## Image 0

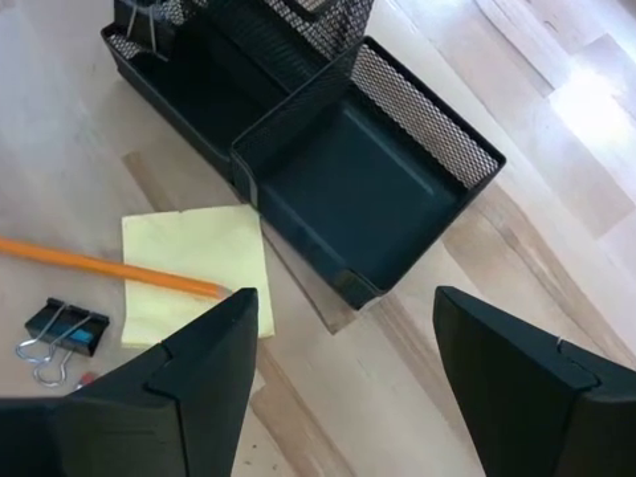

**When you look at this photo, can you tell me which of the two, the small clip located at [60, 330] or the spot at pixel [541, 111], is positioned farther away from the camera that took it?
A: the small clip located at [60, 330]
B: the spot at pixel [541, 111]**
B: the spot at pixel [541, 111]

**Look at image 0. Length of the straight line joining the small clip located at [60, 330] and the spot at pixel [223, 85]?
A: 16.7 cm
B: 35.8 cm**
A: 16.7 cm

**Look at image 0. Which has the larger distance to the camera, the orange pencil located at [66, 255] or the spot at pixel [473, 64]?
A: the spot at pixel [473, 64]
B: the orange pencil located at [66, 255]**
A: the spot at pixel [473, 64]

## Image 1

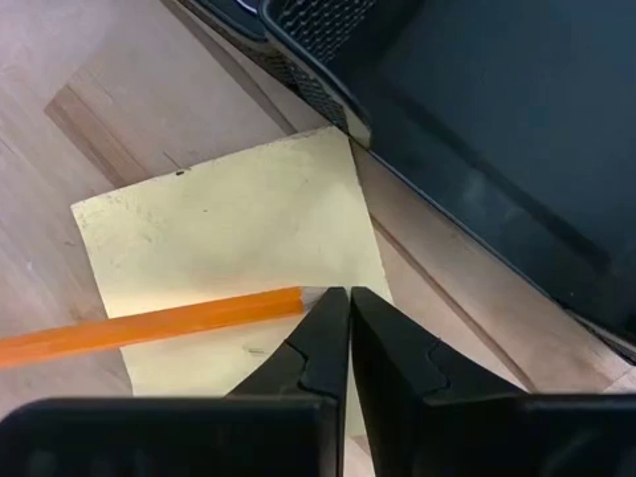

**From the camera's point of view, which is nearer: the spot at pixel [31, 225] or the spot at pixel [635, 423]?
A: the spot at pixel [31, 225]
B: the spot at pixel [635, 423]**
B: the spot at pixel [635, 423]

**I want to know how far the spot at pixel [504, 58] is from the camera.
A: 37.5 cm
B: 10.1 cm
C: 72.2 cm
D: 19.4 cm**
B: 10.1 cm

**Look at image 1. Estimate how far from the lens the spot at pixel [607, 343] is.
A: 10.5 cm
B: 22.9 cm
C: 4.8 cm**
A: 10.5 cm

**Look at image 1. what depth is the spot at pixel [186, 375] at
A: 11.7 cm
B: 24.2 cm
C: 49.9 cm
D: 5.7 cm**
A: 11.7 cm

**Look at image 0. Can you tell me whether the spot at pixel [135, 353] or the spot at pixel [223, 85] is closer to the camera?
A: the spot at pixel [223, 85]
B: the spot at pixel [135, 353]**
B: the spot at pixel [135, 353]

